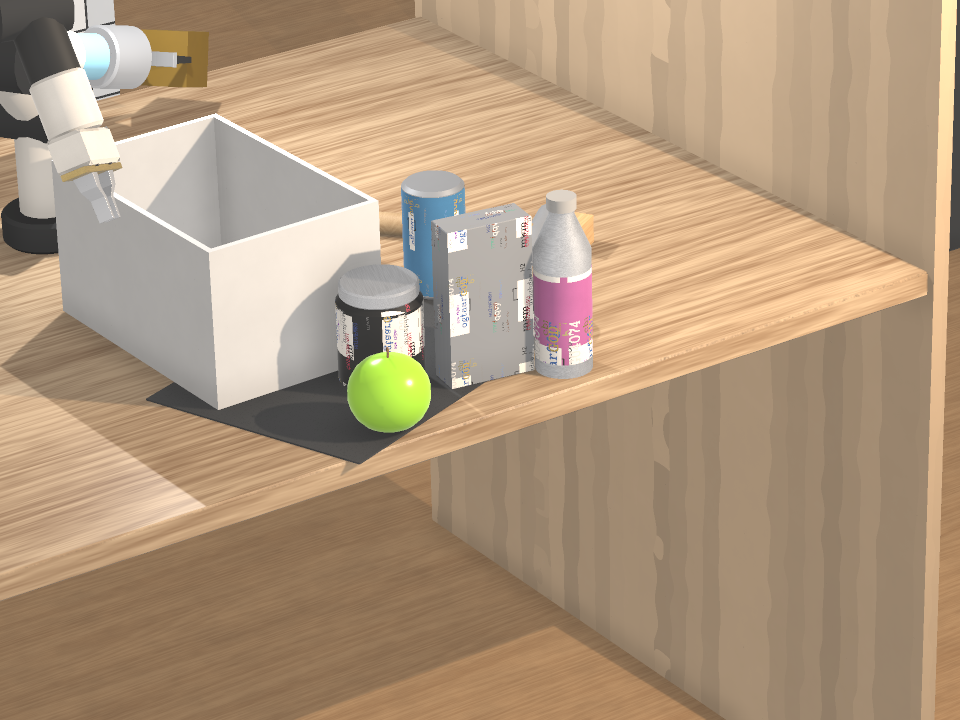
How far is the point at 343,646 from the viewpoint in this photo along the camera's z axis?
478.0 cm

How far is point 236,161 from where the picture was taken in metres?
4.001

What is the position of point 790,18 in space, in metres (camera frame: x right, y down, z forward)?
(0.334, -0.367, 4.115)

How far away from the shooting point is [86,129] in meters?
3.365

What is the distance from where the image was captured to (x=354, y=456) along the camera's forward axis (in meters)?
3.674

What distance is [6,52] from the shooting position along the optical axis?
3.954m

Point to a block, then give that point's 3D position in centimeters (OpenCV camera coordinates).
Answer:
[182,48], at (-33.8, -35.4, 434.7)

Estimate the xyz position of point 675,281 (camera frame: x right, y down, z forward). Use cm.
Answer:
(20.6, -8.3, 402.5)

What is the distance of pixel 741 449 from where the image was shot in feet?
14.486

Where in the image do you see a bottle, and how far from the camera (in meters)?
[562,292], 3.779 meters

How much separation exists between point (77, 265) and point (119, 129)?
538mm

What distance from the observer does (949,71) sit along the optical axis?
393.2 centimetres

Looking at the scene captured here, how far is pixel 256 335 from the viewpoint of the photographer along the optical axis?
376.9 cm

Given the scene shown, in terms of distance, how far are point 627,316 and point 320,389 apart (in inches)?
13.77

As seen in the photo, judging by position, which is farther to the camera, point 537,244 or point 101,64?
point 101,64

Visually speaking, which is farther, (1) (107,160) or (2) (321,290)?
(2) (321,290)

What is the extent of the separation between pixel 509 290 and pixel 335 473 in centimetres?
27.2

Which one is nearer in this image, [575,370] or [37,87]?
[37,87]

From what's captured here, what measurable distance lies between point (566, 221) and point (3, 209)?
721mm
